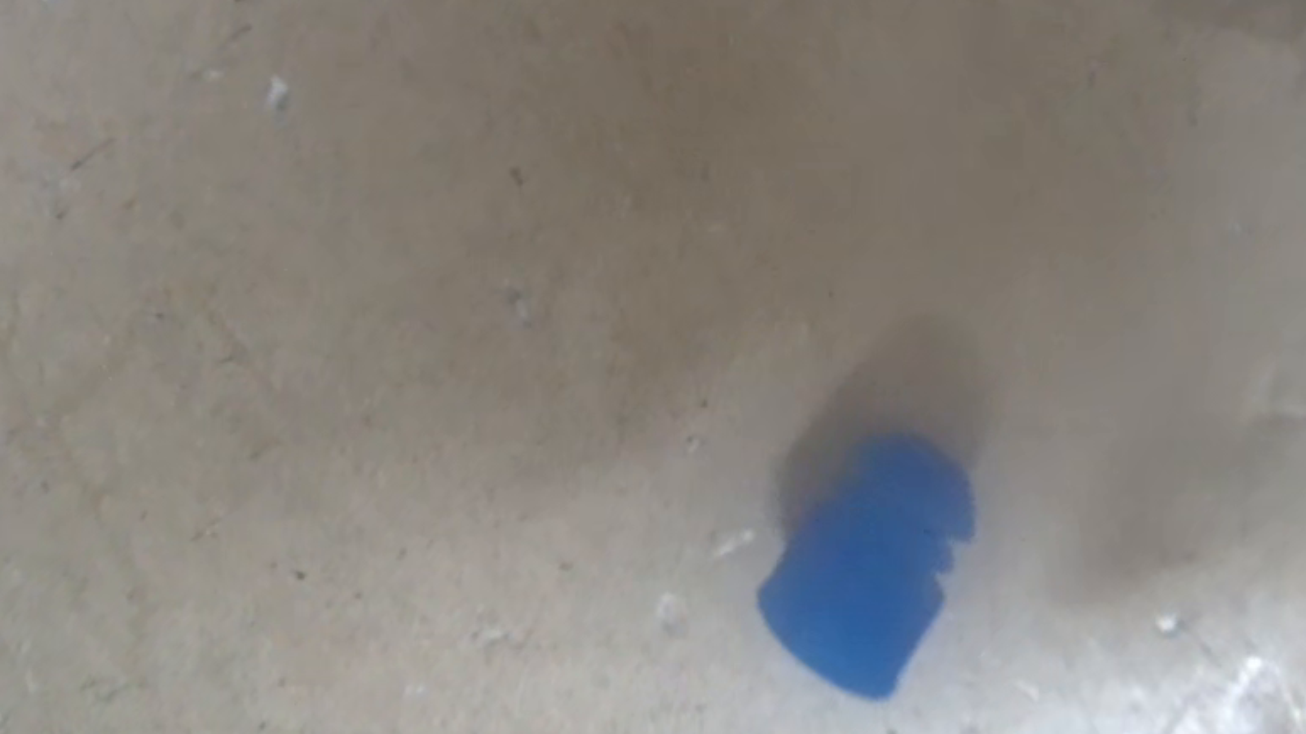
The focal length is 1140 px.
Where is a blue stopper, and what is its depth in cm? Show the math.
Position in the image: (867, 558)
Endpoints: (809, 669), (937, 448)
Span in pixels = √((937 - 809)² + (669 - 448)²) = 255 px
Physical span ≈ 2.3 cm
Depth = focal length · physical span / span in pixels = 1140 · 2.3 / 255 = 10.3 cm
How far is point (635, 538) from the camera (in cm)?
12.4
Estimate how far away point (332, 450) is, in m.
0.127
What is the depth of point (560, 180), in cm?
11.7
